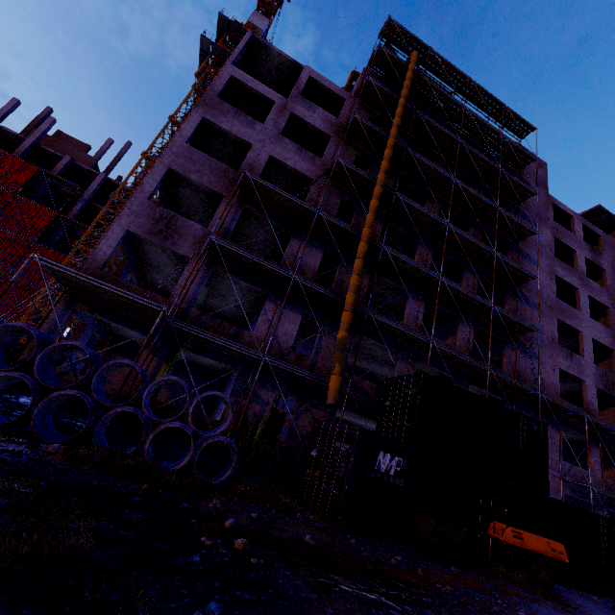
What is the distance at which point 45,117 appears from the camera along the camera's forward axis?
41.4 meters

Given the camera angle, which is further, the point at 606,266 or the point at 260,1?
the point at 260,1

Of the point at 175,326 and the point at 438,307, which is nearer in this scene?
the point at 175,326

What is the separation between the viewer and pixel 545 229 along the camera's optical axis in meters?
26.5

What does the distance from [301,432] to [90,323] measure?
11753 mm

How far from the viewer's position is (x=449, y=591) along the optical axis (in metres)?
5.57

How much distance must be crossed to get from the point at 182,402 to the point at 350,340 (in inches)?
458

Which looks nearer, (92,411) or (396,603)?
(396,603)

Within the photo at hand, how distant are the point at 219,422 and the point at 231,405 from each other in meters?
4.81

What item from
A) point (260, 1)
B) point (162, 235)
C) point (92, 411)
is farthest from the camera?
point (260, 1)

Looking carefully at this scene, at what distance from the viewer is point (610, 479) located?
74.0 feet

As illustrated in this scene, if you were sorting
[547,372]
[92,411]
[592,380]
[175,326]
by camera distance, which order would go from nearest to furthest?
[92,411], [175,326], [547,372], [592,380]

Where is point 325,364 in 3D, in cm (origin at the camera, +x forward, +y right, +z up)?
(1531, 89, -285)

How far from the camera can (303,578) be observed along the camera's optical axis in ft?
13.7

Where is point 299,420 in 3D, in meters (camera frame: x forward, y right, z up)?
(14.05, -0.37, -5.16)

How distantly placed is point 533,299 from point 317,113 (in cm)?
2052

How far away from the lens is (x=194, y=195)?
17.4 metres

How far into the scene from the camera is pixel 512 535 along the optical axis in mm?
8852

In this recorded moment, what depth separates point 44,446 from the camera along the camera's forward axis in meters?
6.55

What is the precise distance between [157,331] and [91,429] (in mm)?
5760

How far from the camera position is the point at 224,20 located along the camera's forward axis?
1309 inches

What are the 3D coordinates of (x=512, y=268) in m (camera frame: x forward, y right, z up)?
(21.14, 14.10, 2.68)

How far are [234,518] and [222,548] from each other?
7.50ft
